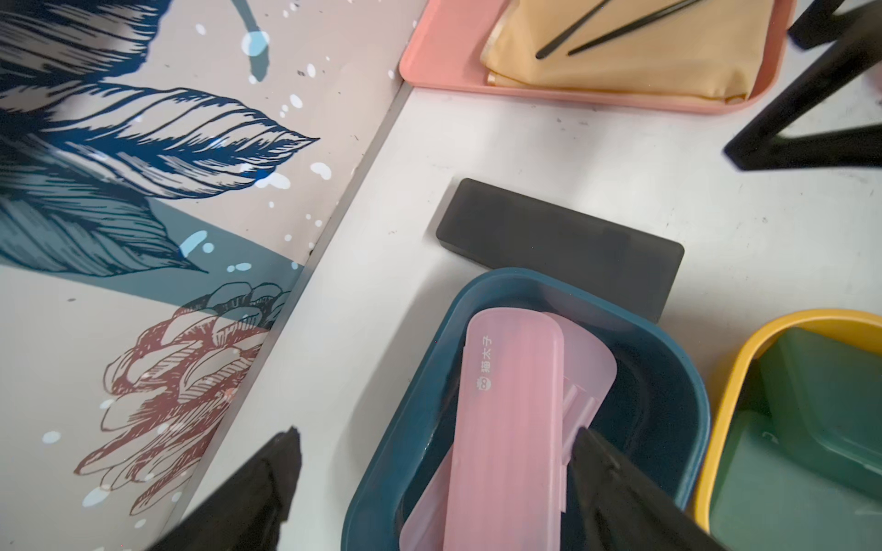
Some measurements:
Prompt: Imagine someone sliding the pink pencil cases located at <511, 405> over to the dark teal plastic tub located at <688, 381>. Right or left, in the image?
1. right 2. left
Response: 1.

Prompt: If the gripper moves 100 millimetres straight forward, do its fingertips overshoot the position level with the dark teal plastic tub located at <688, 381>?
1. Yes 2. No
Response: 1.

